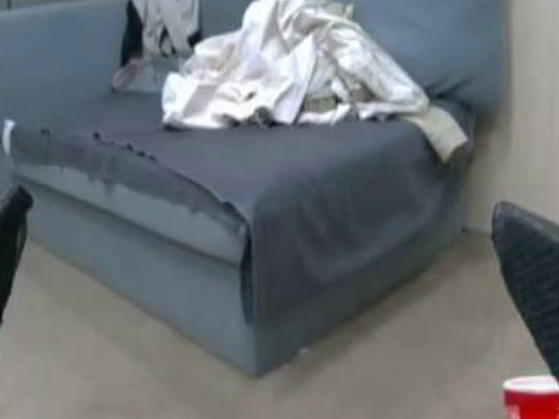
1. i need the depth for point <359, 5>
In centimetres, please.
About 134.0cm.
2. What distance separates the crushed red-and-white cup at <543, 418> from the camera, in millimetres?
About 765mm.
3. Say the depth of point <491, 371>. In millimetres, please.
About 941mm.
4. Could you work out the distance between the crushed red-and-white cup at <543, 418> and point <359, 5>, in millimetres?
About 831mm.
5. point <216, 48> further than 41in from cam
Yes.
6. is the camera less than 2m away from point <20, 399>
Yes.
